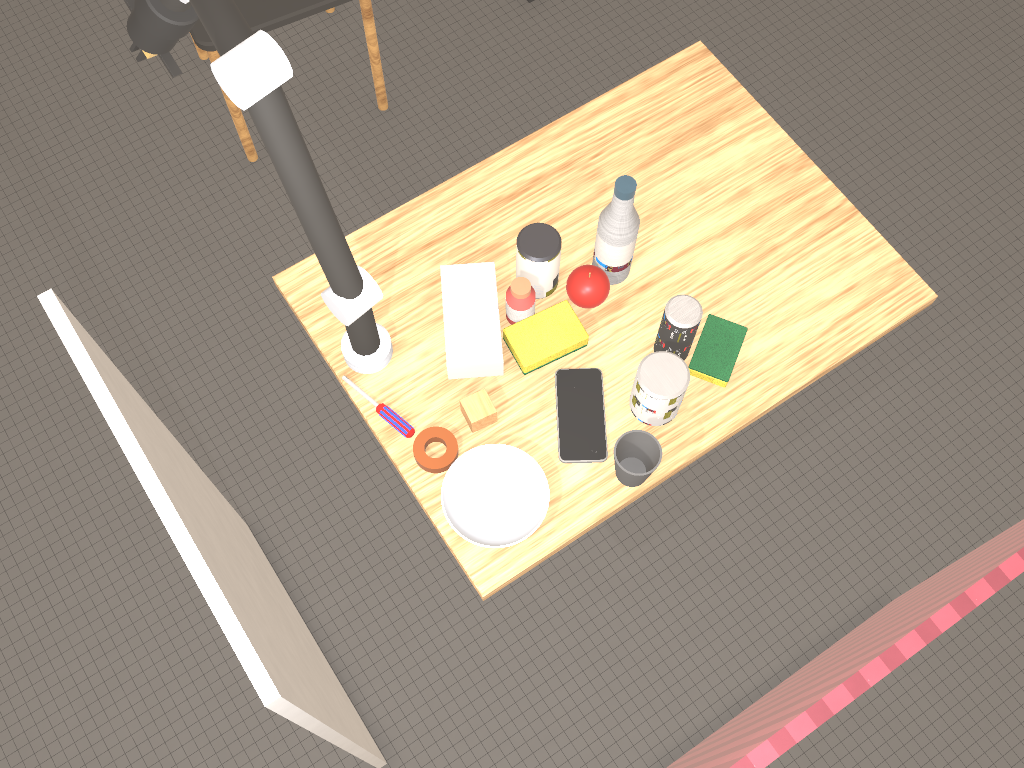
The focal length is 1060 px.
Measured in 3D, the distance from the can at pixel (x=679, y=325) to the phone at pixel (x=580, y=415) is 0.2 m.
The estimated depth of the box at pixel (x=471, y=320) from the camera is 1.6 m.
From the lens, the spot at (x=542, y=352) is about 1.6 m away.
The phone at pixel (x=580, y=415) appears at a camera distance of 1.6 m.
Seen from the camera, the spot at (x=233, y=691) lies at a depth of 2.3 m.
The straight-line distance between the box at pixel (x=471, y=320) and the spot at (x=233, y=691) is 1.2 m.
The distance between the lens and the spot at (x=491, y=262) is 1.6 m.
